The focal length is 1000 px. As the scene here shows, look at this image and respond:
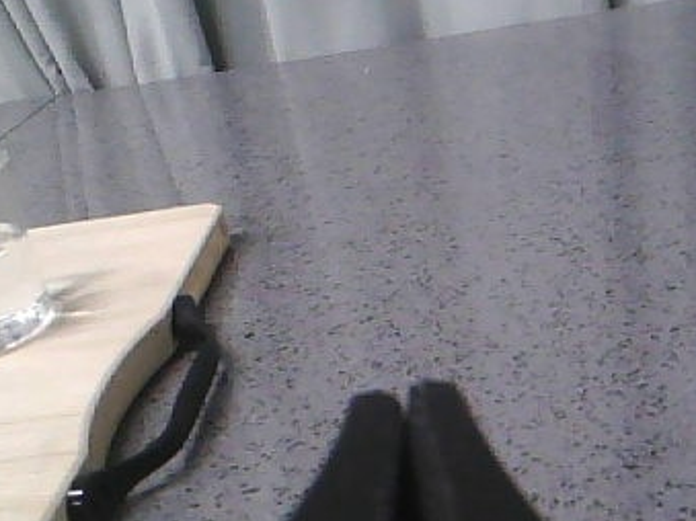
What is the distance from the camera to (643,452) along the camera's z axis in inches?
10.10

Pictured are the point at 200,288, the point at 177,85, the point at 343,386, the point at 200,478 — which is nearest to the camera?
the point at 200,478

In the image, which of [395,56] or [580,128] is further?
[395,56]

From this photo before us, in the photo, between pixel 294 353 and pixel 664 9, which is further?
pixel 664 9

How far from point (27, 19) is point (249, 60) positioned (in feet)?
0.53

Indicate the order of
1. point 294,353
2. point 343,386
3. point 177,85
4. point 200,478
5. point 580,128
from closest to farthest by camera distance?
point 200,478 < point 343,386 < point 294,353 < point 580,128 < point 177,85

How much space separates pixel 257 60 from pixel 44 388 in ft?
1.57

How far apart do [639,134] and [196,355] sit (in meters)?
0.24

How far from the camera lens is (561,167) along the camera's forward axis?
17.40 inches

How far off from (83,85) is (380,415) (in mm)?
703

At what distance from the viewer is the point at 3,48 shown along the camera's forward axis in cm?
75.2

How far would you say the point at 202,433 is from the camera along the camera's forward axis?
306 millimetres

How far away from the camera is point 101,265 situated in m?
0.40

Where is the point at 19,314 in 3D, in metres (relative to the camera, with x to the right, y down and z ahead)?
(-0.108, 0.017, 0.345)

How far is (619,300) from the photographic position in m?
0.33

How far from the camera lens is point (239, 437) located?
0.984ft

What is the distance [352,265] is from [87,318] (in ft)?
0.33

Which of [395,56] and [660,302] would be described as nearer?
[660,302]

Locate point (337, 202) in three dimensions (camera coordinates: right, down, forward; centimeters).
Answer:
(-0.5, -2.7, 45.6)

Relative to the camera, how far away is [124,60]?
76.2 cm

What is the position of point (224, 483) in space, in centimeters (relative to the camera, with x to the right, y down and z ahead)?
(-3.3, 6.0, 28.2)

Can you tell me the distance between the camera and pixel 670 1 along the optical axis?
0.68 metres
